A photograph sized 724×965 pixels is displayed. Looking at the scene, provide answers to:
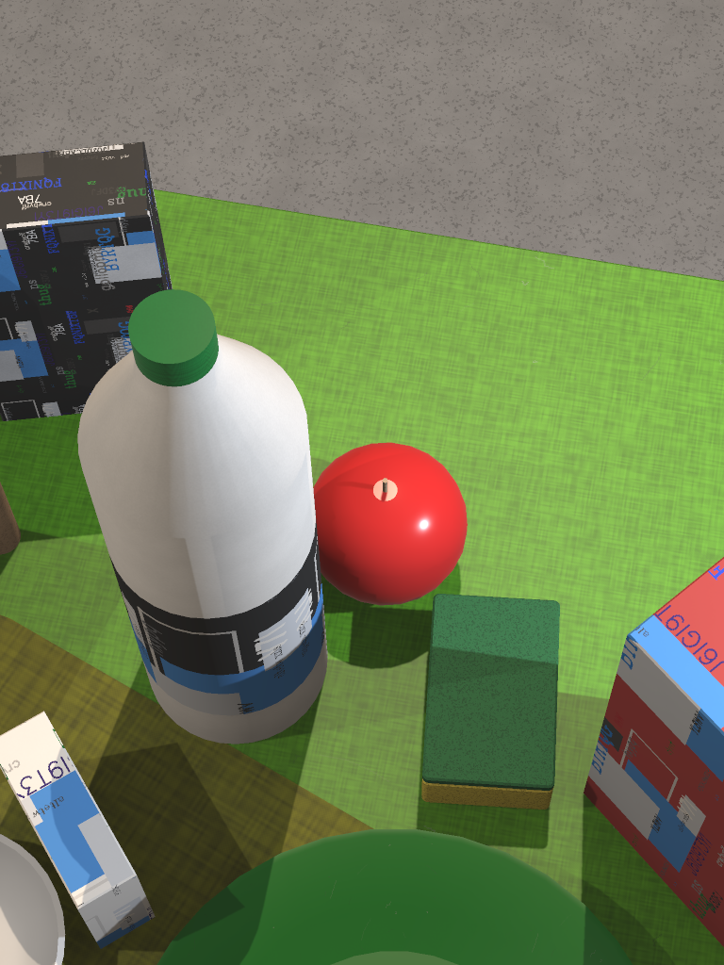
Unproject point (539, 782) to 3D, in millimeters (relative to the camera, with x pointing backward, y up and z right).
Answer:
(-885, -136, 81)

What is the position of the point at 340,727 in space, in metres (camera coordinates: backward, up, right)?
(-0.936, -0.118, -0.010)

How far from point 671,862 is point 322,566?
0.211m

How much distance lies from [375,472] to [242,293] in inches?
6.96

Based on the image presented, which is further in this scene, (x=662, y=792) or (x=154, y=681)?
(x=154, y=681)

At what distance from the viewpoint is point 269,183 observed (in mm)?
2162

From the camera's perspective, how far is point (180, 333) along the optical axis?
2.209 ft

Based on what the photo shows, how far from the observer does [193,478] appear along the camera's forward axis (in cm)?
70.9

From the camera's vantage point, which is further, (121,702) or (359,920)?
(121,702)

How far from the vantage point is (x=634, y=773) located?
83.8 cm

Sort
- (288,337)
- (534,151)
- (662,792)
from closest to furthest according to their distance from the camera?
(662,792) < (288,337) < (534,151)

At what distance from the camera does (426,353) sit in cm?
102.9

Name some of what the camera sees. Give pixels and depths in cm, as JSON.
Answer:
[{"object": "sponge", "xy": [491, 701], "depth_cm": 90.3}]

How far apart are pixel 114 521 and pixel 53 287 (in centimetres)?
20.5

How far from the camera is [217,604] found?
78.2 cm

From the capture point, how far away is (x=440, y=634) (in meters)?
0.919

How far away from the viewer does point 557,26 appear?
225.3 centimetres

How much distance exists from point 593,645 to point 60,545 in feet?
0.887
